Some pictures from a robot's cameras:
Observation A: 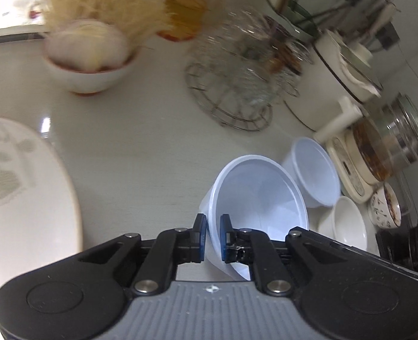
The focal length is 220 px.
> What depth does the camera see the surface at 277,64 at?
24.3 centimeters
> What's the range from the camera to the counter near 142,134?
25.6 centimeters
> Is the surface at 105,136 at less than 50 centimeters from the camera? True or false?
true
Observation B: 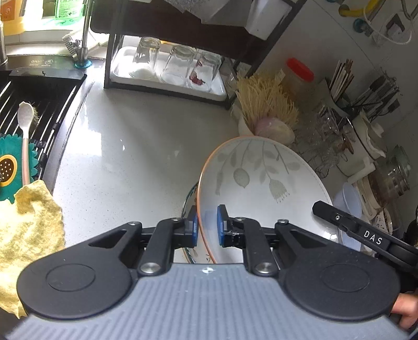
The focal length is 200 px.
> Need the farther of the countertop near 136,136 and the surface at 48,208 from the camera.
the countertop near 136,136
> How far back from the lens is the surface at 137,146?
30.9 centimeters
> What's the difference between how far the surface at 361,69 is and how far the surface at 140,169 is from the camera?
20.7 centimeters
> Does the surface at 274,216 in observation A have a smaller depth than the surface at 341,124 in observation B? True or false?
true
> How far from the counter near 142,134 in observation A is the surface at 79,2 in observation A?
18.1 centimeters
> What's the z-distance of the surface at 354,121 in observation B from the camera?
52.7 centimeters
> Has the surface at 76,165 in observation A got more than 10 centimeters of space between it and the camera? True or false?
true
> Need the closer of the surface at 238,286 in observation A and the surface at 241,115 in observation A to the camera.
the surface at 238,286 in observation A
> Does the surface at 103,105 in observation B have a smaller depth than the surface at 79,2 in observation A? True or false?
false
